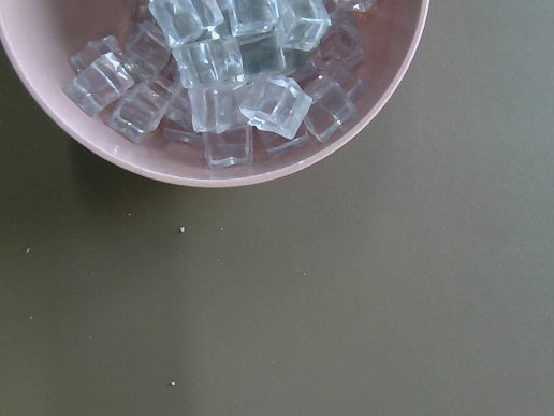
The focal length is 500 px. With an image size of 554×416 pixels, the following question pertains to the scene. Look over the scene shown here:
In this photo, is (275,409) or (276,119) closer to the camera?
(276,119)

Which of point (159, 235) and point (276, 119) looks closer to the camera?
point (276, 119)

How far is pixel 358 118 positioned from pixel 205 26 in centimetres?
8.3

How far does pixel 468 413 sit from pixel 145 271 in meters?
0.23

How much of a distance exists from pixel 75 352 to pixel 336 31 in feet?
0.84

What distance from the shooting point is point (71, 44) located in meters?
0.27

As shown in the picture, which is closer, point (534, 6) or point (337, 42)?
point (337, 42)

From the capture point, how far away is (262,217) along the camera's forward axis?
1.059 ft

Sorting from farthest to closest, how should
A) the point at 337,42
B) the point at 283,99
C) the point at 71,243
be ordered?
the point at 71,243 → the point at 337,42 → the point at 283,99

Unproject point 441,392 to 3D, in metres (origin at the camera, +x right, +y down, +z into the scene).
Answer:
(0.109, 0.123, 0.330)

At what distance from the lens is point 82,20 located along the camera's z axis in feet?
0.91

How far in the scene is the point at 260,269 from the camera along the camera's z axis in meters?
0.32

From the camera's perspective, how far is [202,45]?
0.23 meters

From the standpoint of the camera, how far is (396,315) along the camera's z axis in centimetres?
32.8

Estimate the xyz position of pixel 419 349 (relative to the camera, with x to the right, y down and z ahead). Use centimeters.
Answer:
(9.4, 9.4, 32.9)

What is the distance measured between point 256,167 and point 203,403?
0.557ft

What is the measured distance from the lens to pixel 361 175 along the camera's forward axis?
12.78 inches

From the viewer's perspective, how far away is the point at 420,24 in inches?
8.93

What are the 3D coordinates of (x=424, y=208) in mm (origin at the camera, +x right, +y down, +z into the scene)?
(97, 0, 327)

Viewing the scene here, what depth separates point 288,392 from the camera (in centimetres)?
32.6

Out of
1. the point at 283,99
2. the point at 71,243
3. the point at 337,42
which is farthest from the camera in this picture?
the point at 71,243

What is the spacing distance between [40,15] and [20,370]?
218 mm

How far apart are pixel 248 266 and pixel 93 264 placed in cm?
9.9
